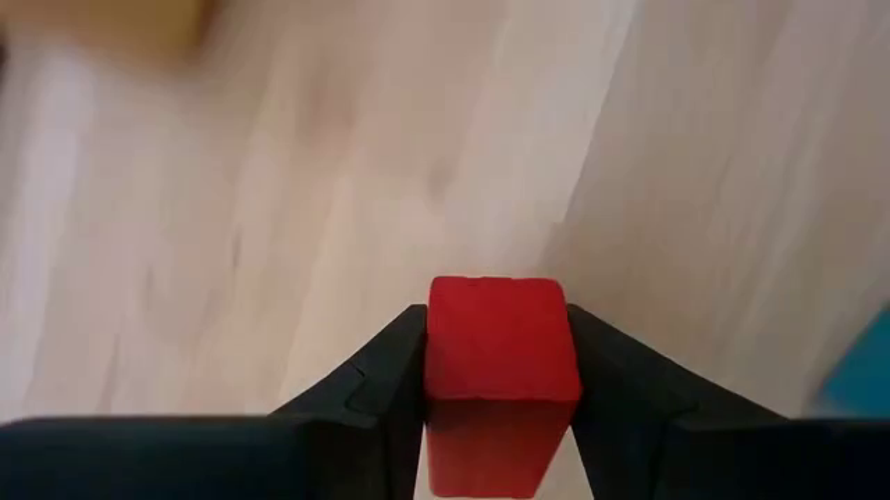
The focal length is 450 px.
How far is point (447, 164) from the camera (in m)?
0.179
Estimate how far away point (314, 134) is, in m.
0.193
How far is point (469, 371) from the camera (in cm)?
8.3
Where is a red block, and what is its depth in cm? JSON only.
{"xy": [502, 382], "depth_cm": 8.2}
